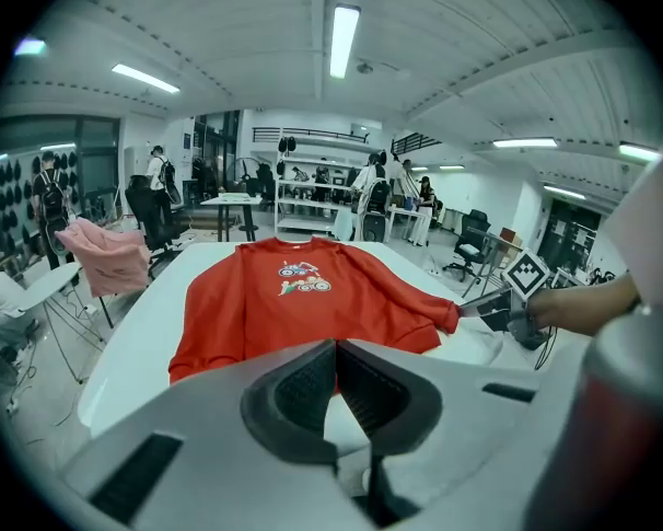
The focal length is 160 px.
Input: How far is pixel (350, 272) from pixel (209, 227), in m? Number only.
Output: 3.741
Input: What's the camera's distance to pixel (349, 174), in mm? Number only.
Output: 2815
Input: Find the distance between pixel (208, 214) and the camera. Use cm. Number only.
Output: 346.9
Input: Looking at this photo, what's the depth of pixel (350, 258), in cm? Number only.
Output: 49.7
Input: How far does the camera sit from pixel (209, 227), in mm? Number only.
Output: 2975
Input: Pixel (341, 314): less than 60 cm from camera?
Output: Yes.
